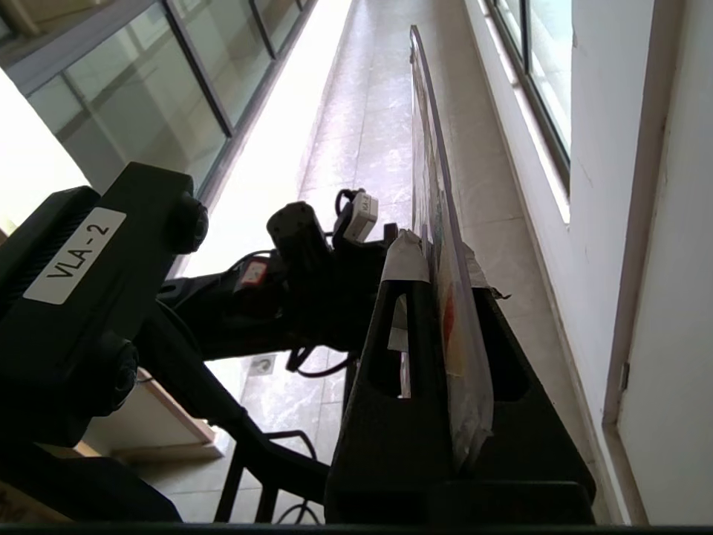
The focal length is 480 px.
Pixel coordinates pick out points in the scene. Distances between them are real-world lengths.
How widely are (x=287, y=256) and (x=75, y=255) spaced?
0.359 meters

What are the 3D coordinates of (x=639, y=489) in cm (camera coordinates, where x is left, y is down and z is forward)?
(-68.0, 53.4, 110.1)

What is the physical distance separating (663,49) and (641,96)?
2.79 inches

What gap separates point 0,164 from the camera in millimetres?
1012

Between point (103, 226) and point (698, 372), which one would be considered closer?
point (103, 226)

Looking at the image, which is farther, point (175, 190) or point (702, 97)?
point (702, 97)

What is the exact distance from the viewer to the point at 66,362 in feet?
0.351

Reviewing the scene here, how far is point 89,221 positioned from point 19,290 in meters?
0.024

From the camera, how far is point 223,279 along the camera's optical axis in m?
0.551

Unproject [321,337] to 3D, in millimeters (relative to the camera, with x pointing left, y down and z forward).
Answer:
(37, 76, 529)

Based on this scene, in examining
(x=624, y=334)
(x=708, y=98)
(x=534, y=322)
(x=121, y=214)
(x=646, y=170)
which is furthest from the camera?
(x=534, y=322)

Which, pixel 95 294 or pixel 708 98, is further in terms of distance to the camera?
pixel 708 98

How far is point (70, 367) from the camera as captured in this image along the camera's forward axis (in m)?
0.107

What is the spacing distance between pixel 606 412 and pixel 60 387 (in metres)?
1.337

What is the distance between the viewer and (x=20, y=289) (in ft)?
0.403

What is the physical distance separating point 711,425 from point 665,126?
42.0 cm

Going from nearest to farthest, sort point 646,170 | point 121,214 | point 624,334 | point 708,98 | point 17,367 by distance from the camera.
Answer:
1. point 17,367
2. point 121,214
3. point 708,98
4. point 646,170
5. point 624,334

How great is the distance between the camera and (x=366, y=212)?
0.459 m

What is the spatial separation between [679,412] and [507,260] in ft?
4.699

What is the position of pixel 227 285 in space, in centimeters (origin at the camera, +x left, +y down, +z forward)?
(14.1, 2.0, 54.6)

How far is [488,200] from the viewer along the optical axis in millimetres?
2487

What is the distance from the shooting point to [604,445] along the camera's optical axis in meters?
1.221

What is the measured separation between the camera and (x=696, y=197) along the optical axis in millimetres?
569
